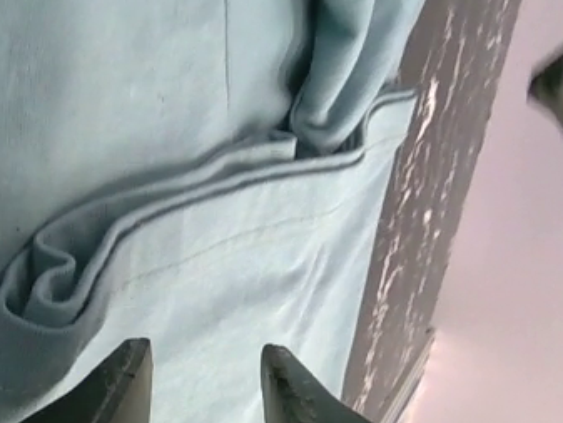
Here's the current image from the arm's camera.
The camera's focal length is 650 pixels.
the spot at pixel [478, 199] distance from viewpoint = 775 millimeters
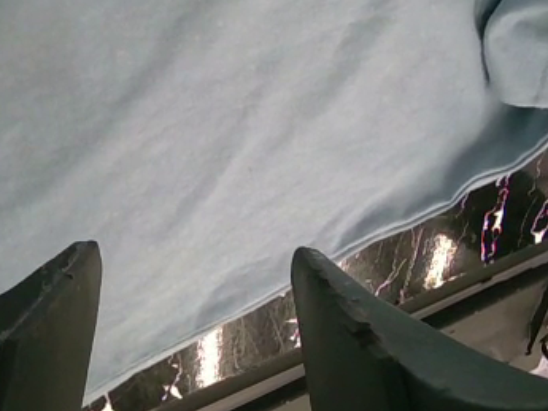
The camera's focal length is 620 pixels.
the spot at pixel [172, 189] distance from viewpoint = 248 millimeters
